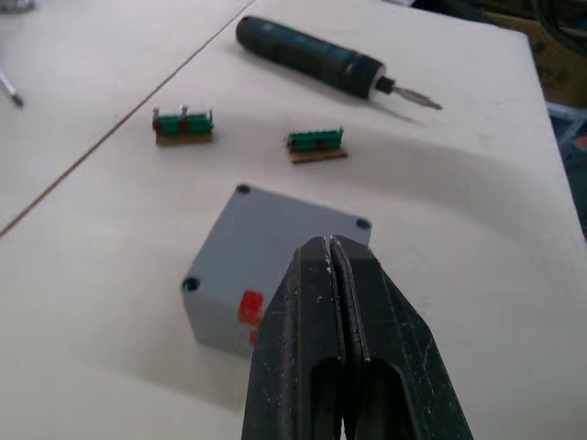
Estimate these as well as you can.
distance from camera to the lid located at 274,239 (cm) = 18
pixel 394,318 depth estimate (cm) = 6
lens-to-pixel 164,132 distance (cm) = 29
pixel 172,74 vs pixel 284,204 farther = pixel 172,74
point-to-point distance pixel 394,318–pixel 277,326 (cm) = 2
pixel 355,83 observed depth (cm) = 35
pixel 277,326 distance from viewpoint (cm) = 7
